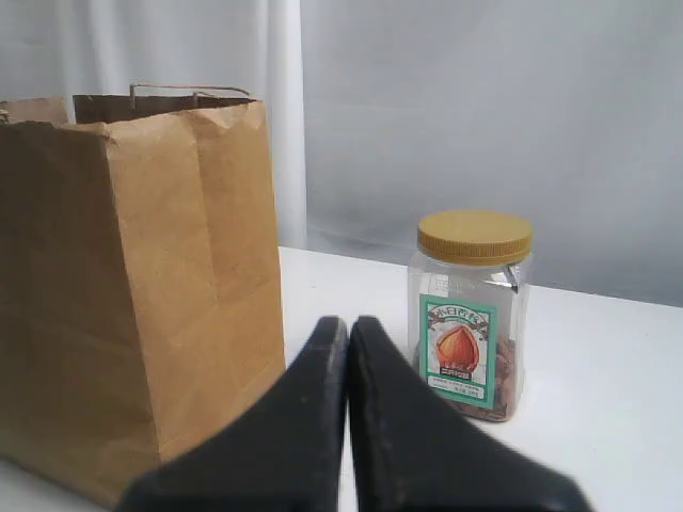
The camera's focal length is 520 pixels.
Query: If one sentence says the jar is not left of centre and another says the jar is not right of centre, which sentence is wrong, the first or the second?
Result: the second
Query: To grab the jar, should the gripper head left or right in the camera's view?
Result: right
